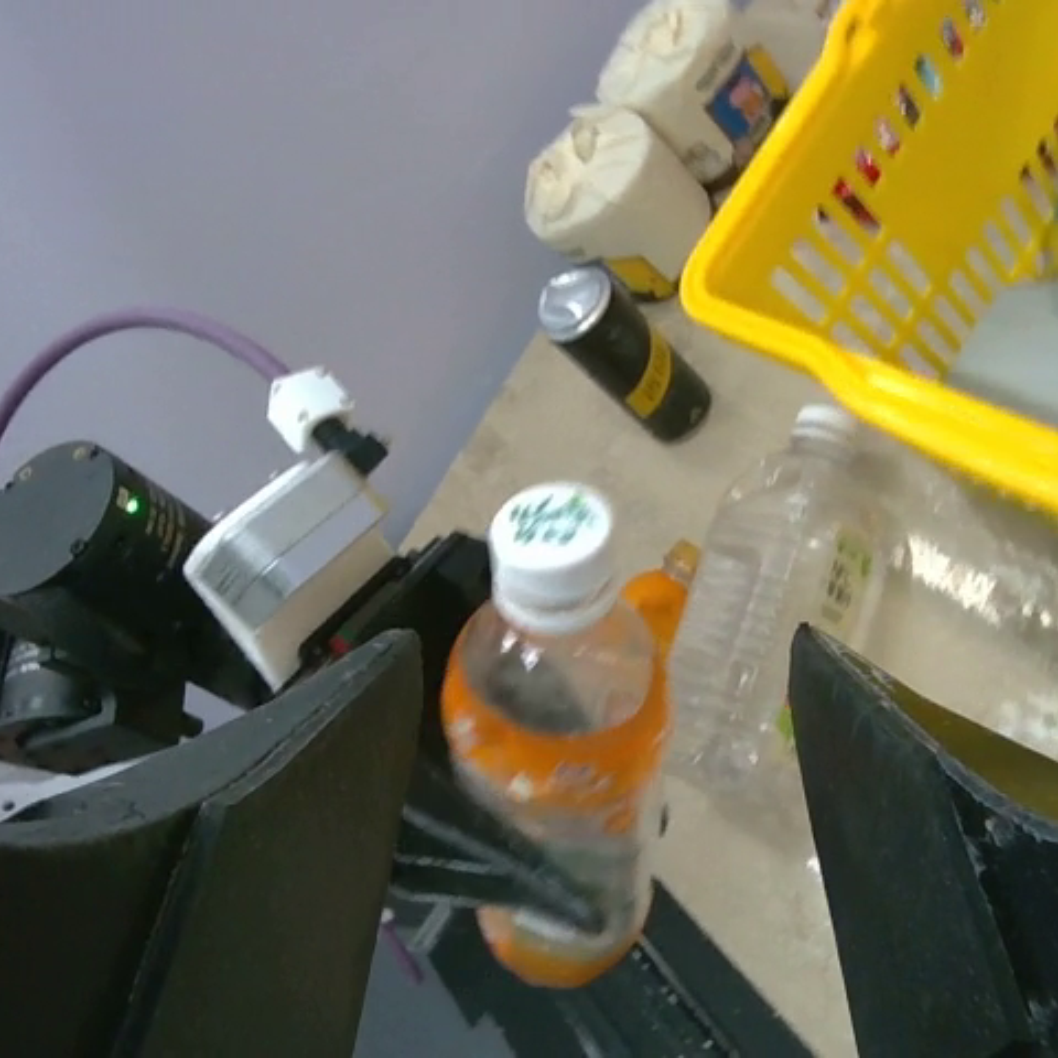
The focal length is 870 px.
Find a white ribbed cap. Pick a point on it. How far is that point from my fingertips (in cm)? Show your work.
Where the fingertips would meet: at (600, 647), depth ~ 14.9 cm
White ribbed cap: at (549, 538), depth ~ 20.9 cm
Forward = object depth - fingertip depth = 20.9 - 14.9 = 6.0 cm
Right of the fingertips ~ -1.3 cm
Down from the fingertips ~ -1.9 cm
Distance = sqrt(forward**2 + right**2 + down**2) = sqrt(6.0**2 + (-1.3)**2 + (-1.9)**2) = 6.4 cm
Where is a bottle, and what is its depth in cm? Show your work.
Location: (554, 704)
Edge pixels: (453, 754), (666, 716)
Apparent size = sqrt((666 - 453)**2 + (754 - 716)**2) = 216 px
Real size ~ 6.1 cm
Distance from the camera = focal length * real size / apparent size = 870 * 6.1 / 216 = 24.6 cm
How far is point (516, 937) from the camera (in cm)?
31.1
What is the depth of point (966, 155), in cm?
40.0
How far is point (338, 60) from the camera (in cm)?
63.6
